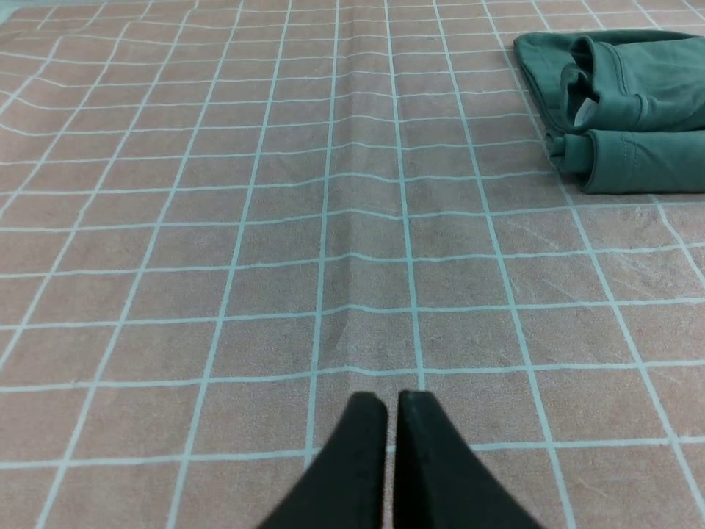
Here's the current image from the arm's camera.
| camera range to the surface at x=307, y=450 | 10.3 inches |
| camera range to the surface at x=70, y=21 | 26.0 inches |
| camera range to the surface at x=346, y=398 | 11.0 inches |
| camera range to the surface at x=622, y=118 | 14.9 inches |
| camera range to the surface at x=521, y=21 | 23.7 inches |
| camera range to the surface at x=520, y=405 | 10.7 inches |
